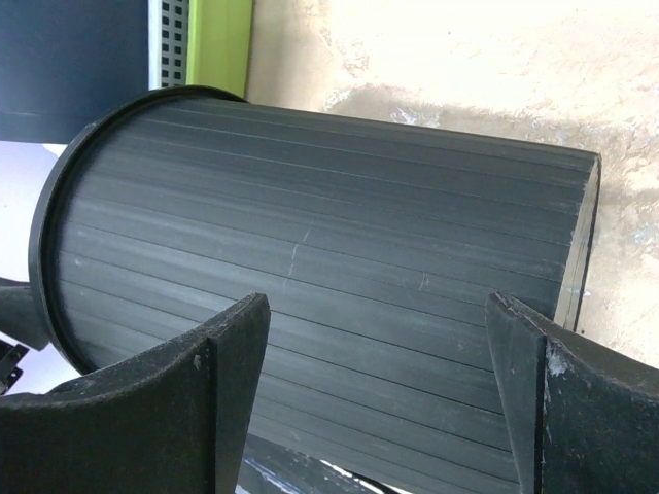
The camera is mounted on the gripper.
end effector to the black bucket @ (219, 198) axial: 70 mm.
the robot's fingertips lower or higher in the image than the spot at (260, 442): Higher.
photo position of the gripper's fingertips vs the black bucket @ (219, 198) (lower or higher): Lower.
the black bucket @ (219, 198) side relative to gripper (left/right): Left.
